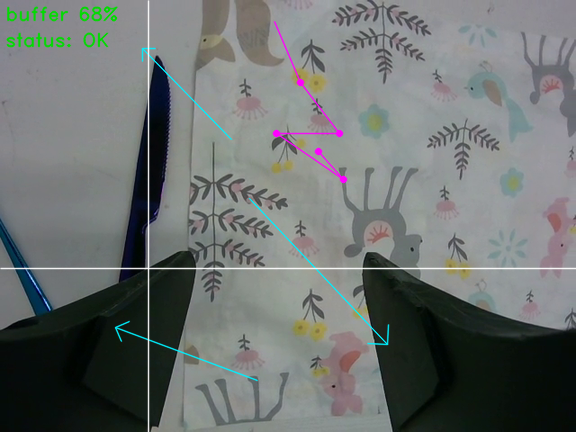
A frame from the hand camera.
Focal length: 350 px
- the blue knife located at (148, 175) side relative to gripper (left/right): Left
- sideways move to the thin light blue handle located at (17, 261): Left 18.0 centimetres
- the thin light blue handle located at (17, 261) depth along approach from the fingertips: 4.7 centimetres
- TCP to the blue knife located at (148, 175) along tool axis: 10.2 centimetres
